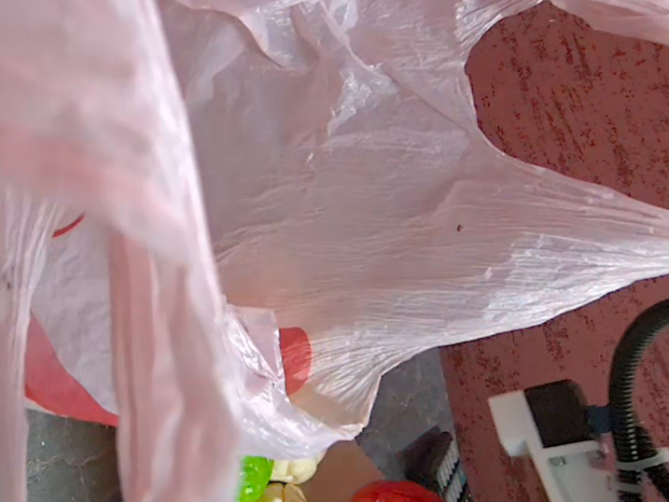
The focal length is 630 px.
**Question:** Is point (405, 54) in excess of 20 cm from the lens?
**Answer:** Yes

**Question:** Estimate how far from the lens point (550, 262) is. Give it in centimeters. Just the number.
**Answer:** 26.8

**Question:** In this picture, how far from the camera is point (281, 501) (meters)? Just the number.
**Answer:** 0.407

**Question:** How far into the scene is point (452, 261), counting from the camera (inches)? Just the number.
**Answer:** 10.5

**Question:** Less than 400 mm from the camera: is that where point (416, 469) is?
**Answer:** No

